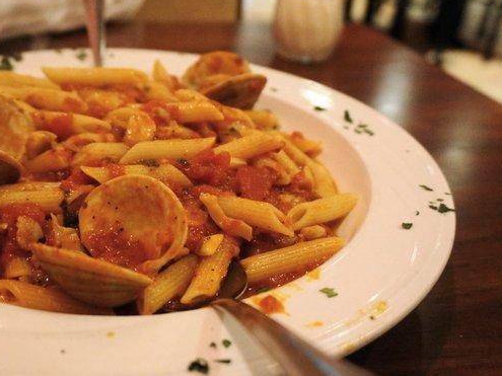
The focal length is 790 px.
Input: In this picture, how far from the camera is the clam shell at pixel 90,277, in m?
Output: 0.28 m.
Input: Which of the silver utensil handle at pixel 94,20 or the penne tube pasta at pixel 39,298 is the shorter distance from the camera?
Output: The penne tube pasta.
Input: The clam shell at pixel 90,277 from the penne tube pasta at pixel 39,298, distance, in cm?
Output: 4 cm.
